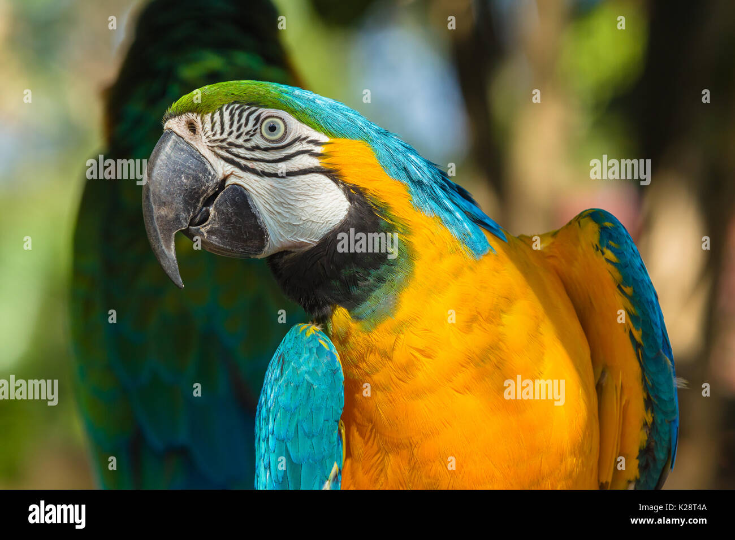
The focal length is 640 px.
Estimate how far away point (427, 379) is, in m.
0.373
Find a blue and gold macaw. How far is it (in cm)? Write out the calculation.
Location: (414, 308)
Endpoints: (157, 143), (668, 470)
Size in pixels = √((668 − 157)² + (470 − 143)²) = 607 px
True size ≈ 36.0 cm
Depth = focal length × true size ÷ size in pixels = 640 × 36.0 ÷ 607 = 38.0 cm
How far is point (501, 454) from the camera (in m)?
0.383
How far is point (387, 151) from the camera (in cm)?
38.0
